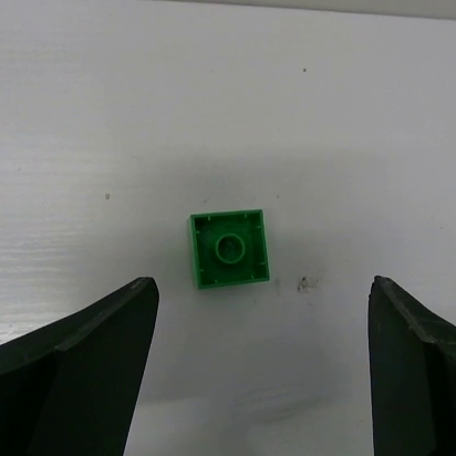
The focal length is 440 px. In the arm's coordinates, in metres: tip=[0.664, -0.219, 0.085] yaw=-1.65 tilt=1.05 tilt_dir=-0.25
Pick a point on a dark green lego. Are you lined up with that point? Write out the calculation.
Dark green lego: at (230, 254)
Going straight down, the gripper lands at: (214, 294)
Error right in the picture ~ 0.004 m
Error up in the picture ~ 0.017 m
Picture right, in the arm's axes = (cos(yaw), sin(yaw)) = (cos(-1.65), sin(-1.65)) = (-0.079, -0.997)
Picture up, in the arm's axes = (-sin(yaw), cos(yaw)) = (0.997, -0.079)
Move = error right * picture right + error up * picture up = 0.004 * (-0.079, -0.997) + 0.017 * (0.997, -0.079) = (0.017, -0.005) m
Target = tip + move = (0.664, -0.219) + (0.017, -0.005) = (0.681, -0.224) m
Distance to move = sqrt(0.017**2 + (-0.005)**2) = 0.018 m
Lined up (within 0.02 m)? 0.018 < 0.02, so yes
